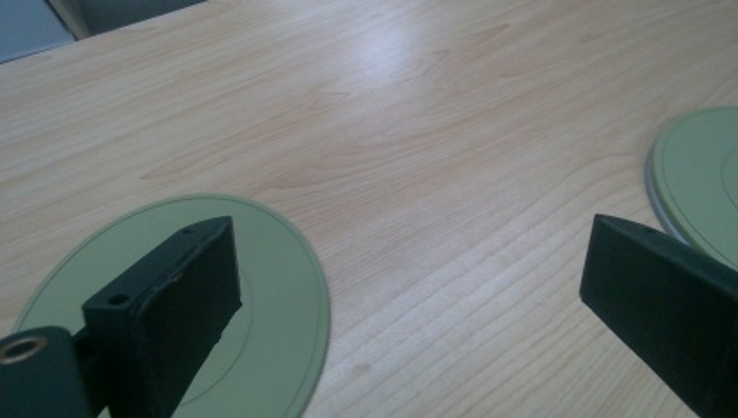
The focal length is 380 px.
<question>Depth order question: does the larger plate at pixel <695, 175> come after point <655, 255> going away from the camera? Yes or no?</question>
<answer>yes</answer>
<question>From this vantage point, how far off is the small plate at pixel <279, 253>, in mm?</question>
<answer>approx. 213 millimetres</answer>
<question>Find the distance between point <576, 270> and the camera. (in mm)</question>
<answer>approx. 214 millimetres</answer>
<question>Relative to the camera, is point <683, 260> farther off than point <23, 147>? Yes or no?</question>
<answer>no</answer>
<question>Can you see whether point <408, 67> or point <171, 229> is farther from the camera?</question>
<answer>point <408, 67></answer>
